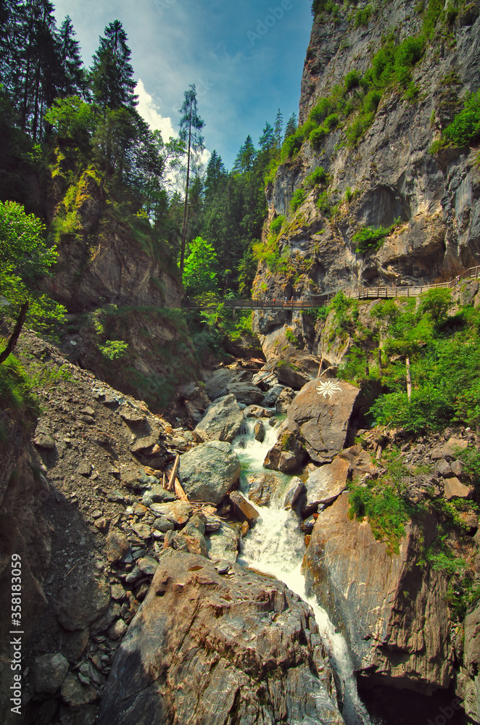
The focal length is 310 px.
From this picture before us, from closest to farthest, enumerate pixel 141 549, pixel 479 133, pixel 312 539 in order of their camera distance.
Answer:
pixel 141 549 → pixel 312 539 → pixel 479 133

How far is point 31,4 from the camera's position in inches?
856

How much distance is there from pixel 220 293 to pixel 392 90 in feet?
83.2

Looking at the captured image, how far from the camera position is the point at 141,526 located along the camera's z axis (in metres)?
8.69

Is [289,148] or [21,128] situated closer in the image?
[21,128]

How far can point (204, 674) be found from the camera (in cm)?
557

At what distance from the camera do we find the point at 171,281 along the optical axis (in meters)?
25.0

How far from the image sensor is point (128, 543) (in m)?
8.12

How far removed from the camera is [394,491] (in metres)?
9.05

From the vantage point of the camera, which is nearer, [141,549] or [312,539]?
[141,549]

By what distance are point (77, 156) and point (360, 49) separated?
27673 millimetres

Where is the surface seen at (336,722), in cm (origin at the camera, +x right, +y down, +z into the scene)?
(169, 627, 539)

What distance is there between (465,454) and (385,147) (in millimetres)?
21202

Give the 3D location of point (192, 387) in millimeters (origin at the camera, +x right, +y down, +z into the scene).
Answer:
(-3093, 1629, 20172)

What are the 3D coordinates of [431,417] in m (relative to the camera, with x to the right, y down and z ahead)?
(6.51, 1.88, 10.52)

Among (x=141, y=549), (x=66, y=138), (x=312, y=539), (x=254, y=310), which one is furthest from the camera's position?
(x=254, y=310)

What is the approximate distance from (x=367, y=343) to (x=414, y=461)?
871 centimetres

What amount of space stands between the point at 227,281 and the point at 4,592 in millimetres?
38377

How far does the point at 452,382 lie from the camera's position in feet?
34.4

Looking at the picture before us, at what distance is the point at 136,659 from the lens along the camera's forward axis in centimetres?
605

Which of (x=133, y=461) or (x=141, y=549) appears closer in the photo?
(x=141, y=549)

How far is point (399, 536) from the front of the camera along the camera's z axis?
27.6 ft

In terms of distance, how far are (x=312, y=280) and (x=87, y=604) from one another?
86.1ft
